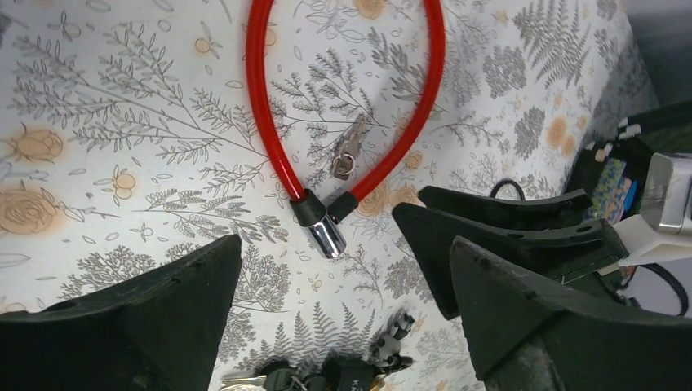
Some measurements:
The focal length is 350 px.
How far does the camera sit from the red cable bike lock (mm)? Approx. 271 mm
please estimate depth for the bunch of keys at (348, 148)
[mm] Approx. 291 mm
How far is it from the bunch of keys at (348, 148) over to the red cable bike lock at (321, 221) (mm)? Approx. 66 mm
